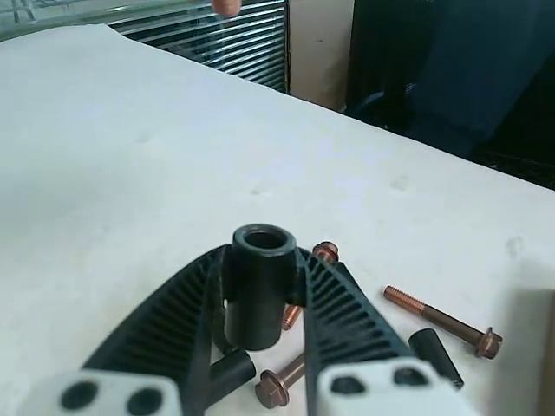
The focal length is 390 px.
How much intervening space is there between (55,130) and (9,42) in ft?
1.253

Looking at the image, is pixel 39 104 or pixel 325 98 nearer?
pixel 39 104

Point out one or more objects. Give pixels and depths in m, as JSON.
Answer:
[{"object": "short black cylindrical sleeve", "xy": [257, 291], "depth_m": 0.123}]

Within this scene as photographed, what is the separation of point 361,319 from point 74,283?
24.1 centimetres

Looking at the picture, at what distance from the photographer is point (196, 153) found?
0.429m

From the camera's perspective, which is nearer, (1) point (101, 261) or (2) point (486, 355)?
(2) point (486, 355)

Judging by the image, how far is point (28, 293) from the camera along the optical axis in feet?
0.862

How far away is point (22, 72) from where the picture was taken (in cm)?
57.5

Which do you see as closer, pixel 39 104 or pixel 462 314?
pixel 462 314

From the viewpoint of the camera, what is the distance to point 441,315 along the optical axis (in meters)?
0.253

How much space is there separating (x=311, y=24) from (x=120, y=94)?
76.0 cm

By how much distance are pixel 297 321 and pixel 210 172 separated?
20.0 centimetres

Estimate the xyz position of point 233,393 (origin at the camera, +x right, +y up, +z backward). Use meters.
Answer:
(-0.028, -0.103, -0.217)

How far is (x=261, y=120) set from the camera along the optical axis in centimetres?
51.2

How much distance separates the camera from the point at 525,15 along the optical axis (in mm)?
401

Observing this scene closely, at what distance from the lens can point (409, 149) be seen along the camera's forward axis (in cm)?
47.8

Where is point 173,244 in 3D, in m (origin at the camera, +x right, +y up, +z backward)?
(-0.089, -0.029, -0.311)

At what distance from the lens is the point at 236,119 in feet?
1.668
